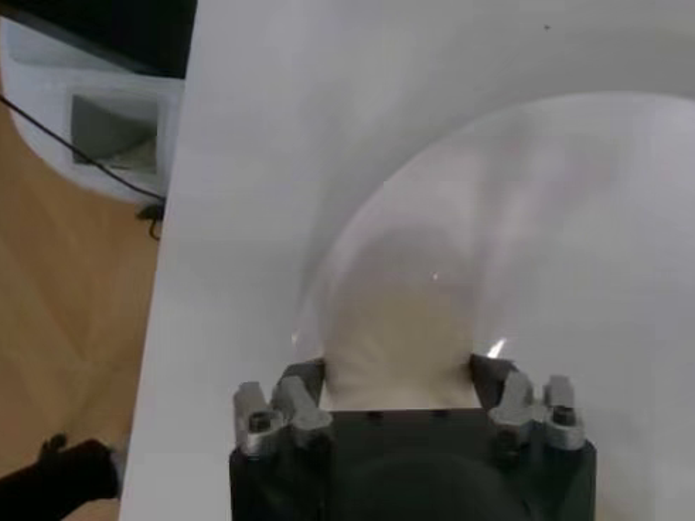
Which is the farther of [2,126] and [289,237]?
[2,126]

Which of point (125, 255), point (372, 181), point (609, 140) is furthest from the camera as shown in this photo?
point (125, 255)

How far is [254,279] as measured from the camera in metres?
0.272

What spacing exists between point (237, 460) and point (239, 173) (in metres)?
0.171

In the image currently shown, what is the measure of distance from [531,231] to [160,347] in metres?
0.220

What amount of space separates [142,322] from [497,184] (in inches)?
42.26

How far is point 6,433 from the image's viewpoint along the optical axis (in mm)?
1201

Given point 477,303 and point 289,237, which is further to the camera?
point 289,237

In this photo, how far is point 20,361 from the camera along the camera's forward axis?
1.200 metres

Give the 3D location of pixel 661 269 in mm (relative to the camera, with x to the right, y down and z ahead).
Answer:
(161, 5, 224)

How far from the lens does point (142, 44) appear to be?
2.548ft

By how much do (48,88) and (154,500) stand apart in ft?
2.819

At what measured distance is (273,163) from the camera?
0.893 feet

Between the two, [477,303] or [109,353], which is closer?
[477,303]

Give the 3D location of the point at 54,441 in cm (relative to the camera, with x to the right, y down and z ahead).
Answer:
(-70.5, 43.6, 117.2)

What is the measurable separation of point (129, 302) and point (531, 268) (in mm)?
1093

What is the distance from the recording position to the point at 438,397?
0.230 meters

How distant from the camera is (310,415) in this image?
0.162 m

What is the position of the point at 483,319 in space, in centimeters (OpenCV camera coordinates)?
(7.2, 3.1, 24.2)

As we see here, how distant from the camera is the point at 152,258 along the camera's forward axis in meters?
1.125

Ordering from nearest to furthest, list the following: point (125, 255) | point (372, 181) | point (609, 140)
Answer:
point (609, 140) → point (372, 181) → point (125, 255)

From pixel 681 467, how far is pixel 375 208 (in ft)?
0.675

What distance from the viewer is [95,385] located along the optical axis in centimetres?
115.8
